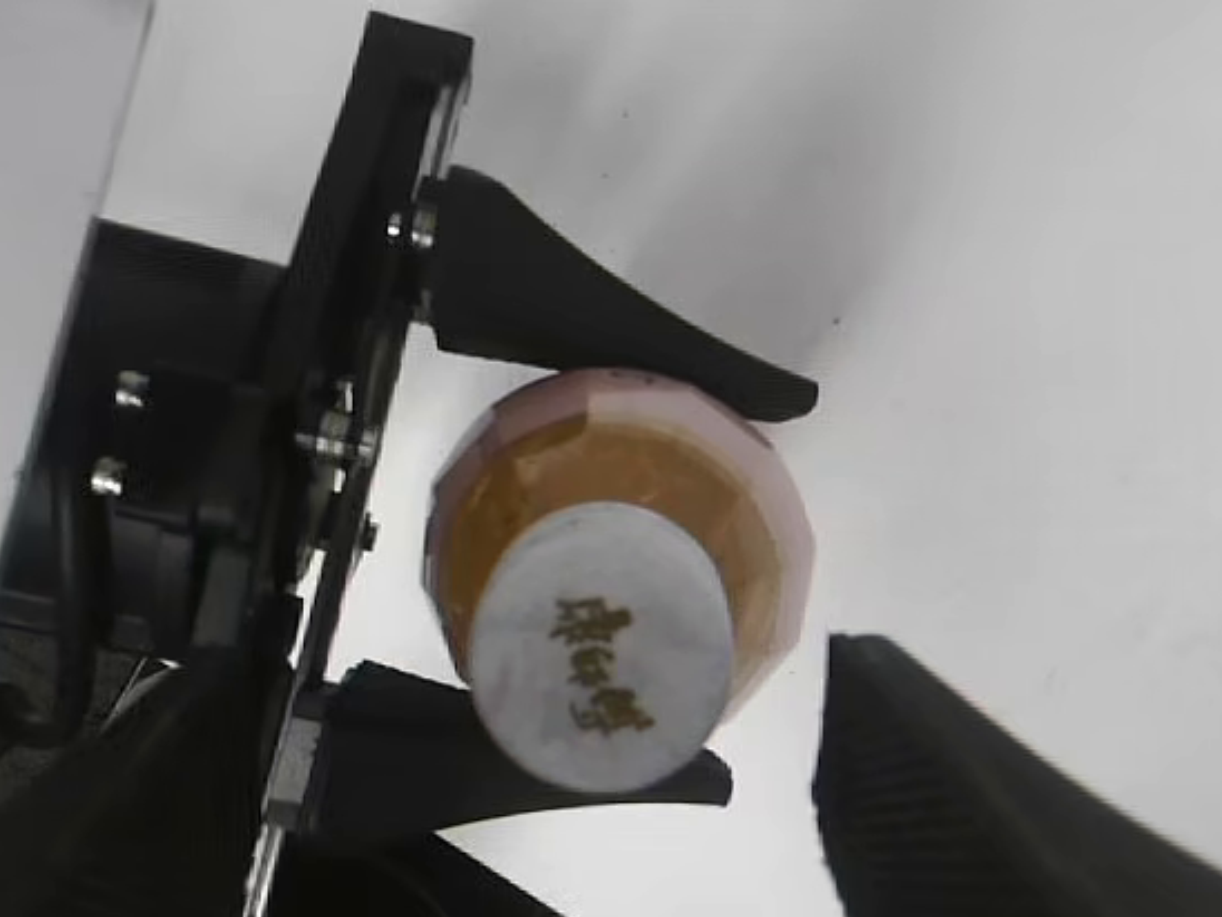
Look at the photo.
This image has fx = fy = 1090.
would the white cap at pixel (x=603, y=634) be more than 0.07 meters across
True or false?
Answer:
False
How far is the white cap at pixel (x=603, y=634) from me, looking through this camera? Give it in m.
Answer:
0.119 meters from the camera.
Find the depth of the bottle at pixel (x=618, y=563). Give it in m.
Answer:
I'd say 0.119 meters.
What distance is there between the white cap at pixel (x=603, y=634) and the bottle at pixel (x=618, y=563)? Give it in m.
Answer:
0.008 meters
